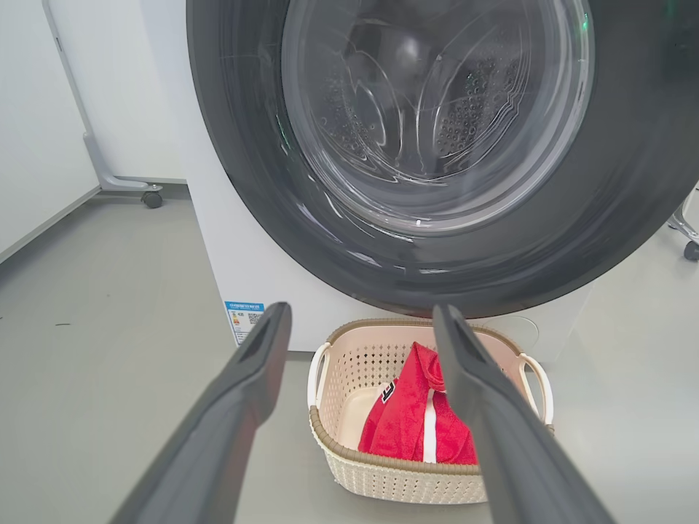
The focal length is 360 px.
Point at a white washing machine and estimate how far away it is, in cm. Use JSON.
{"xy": [444, 150], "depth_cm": 44.7}
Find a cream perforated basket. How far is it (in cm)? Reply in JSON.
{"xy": [357, 362], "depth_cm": 57.0}
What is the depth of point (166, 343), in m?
0.684
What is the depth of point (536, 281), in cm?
36.7
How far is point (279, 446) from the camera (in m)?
0.530
